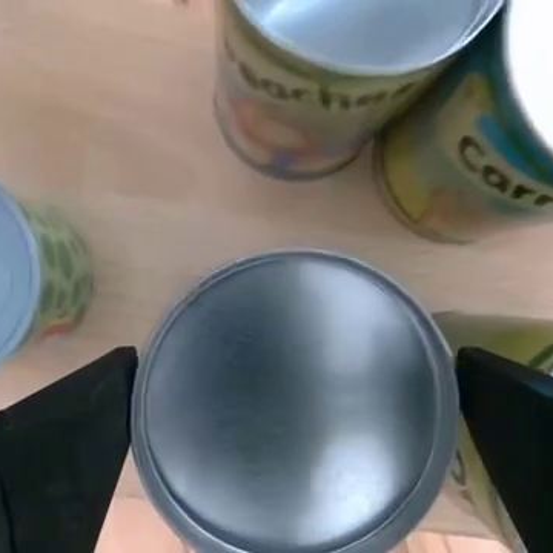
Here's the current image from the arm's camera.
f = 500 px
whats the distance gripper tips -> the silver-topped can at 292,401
About 1.4 centimeters

